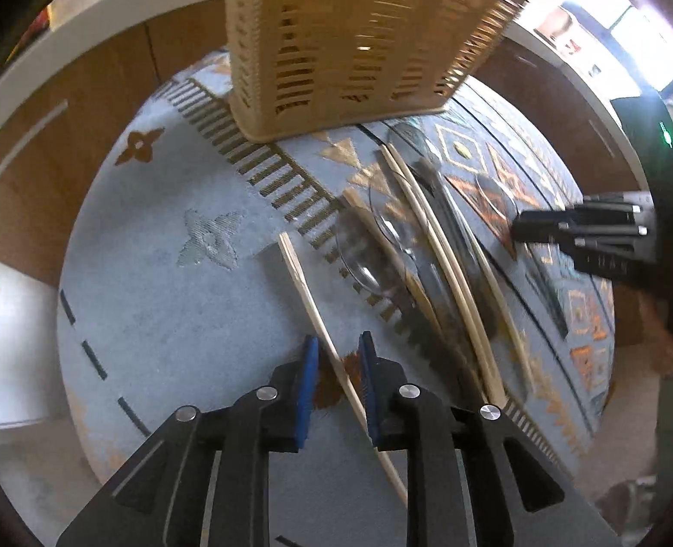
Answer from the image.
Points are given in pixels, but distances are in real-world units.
Distance (pixel x=208, y=391, pixel x=342, y=407) ... 69 millimetres
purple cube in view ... nope
tan slotted plastic basket (x, y) ... x=352, y=61
distance pixel x=281, y=280 to pixel x=530, y=136 ... 350 millimetres
camera depth of the flower motif @ x=210, y=240 ... 131 millimetres
